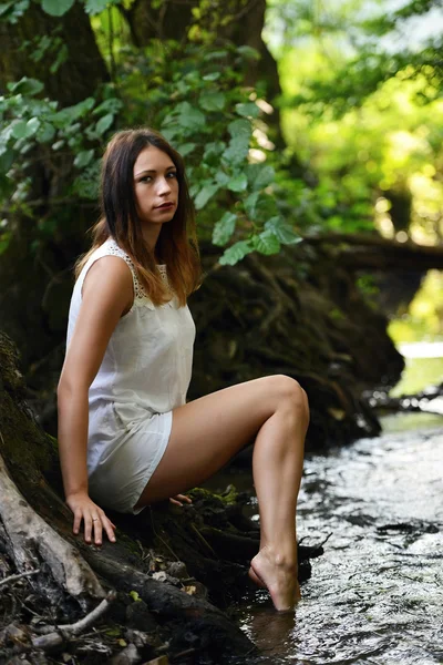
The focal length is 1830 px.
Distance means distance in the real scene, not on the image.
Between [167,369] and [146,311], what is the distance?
0.22m

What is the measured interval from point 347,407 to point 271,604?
23.2ft

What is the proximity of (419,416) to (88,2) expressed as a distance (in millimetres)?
6468

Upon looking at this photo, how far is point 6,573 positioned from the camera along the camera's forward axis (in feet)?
15.3

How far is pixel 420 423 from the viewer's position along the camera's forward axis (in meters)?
13.8

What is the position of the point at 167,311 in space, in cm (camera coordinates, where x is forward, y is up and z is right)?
(621, 7, -18)

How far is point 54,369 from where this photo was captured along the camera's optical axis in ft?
39.8

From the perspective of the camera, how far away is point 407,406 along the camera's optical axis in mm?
15469

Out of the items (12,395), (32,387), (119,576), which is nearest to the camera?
(119,576)

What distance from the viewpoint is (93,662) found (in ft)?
14.2

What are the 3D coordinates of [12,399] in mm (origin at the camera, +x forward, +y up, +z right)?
(5891, -216, -673)

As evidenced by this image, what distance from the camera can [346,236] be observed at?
67.1 feet

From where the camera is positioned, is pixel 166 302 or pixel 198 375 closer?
pixel 166 302

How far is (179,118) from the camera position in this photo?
361 inches

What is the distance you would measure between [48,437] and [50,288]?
597 centimetres

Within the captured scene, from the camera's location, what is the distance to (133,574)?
493 centimetres

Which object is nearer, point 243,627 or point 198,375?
point 243,627

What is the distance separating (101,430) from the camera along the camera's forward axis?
232 inches

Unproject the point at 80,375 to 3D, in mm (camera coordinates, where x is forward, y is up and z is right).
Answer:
(5523, -129, -427)

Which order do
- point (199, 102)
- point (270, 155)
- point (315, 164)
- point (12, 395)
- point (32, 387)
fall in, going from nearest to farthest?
point (12, 395) < point (199, 102) < point (32, 387) < point (270, 155) < point (315, 164)

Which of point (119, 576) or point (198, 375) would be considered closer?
point (119, 576)

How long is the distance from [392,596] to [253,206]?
9.72 ft

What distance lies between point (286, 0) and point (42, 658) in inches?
1191
